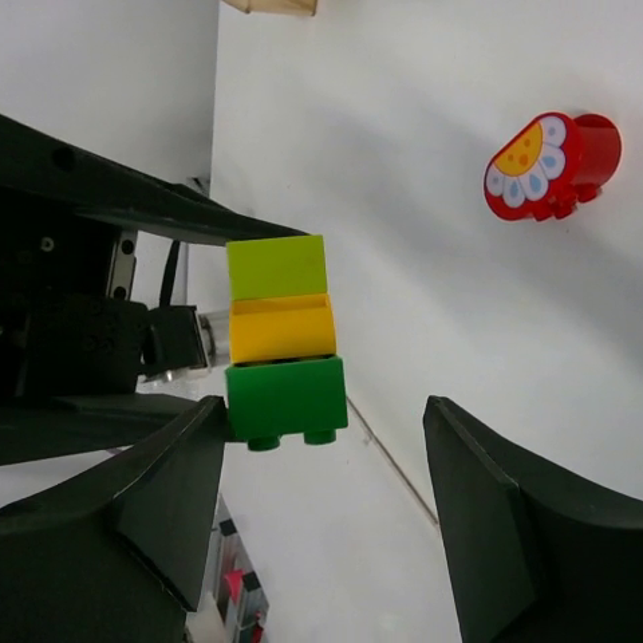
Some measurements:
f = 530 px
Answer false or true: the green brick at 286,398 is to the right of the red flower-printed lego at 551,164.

false

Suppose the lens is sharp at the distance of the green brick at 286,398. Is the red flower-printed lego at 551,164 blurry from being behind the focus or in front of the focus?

behind the focus

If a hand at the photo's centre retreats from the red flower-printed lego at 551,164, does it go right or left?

left

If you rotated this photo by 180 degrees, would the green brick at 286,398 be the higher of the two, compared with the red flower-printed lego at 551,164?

yes

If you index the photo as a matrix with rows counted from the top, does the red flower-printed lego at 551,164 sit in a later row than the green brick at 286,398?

no

